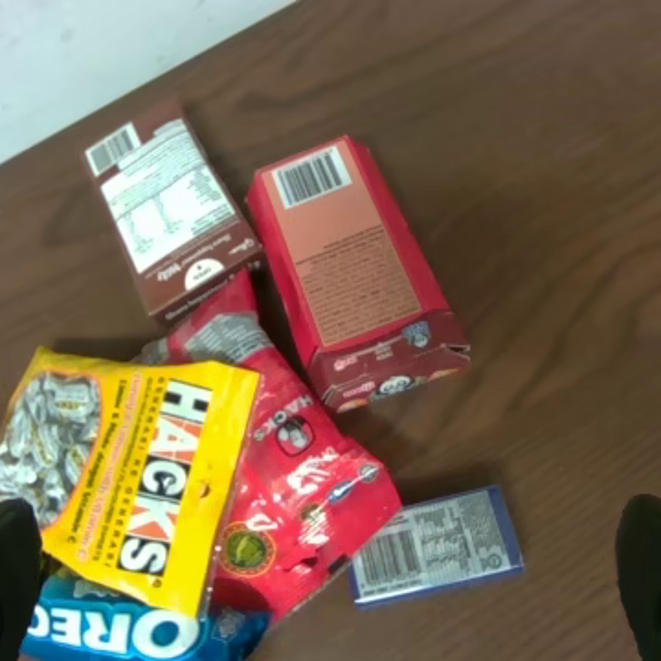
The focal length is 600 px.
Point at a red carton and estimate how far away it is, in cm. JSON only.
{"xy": [375, 329], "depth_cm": 29.3}
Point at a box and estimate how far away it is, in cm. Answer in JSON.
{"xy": [188, 239], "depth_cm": 35.6}
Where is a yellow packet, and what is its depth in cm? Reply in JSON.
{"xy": [123, 432], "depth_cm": 28.9}
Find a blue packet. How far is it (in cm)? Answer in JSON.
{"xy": [94, 625], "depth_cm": 26.6}
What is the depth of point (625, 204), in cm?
33.3
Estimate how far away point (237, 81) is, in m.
0.43
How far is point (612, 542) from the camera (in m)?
0.27
